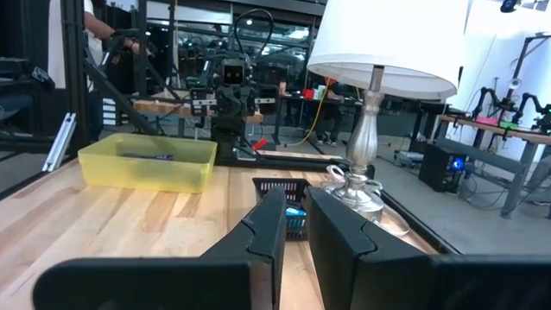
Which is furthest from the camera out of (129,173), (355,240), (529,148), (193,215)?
(529,148)

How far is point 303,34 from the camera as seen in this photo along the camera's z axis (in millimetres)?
4289

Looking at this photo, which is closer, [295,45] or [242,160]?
[242,160]

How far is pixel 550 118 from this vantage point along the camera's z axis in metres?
2.697

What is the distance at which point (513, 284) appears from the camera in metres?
0.036

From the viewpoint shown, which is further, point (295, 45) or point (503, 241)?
point (295, 45)

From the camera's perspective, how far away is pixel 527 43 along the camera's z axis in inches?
145.68

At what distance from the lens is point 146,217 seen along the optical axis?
0.468 meters

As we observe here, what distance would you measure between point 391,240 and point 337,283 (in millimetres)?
18

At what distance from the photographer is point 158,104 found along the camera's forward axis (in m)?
1.712

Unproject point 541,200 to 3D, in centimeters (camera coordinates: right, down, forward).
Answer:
(280.5, 48.5, 295.9)

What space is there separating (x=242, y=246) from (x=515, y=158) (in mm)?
3771

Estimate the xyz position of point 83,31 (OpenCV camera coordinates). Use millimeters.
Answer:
(-437, -281, 628)

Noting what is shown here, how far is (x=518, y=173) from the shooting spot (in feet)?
8.789

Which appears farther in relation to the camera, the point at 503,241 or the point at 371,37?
the point at 503,241

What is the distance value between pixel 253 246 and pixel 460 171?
362.8cm

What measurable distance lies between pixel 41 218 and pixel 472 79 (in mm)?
4785

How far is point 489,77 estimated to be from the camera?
384.8 centimetres

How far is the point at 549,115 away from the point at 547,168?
0.539m

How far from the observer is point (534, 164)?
9.168 ft

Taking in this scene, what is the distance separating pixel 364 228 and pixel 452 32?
1.476 feet

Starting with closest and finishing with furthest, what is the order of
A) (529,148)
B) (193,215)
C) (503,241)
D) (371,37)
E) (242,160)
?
(371,37) < (193,215) < (242,160) < (503,241) < (529,148)

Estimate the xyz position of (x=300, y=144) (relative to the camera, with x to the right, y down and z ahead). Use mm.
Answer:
(352, -149, 4044)
